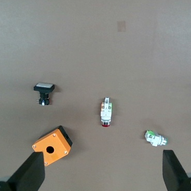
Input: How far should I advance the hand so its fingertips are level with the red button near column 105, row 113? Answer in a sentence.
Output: Only counting the approach direction, the red button near column 105, row 113 is forward of the fingertip plane by 39.7 centimetres.
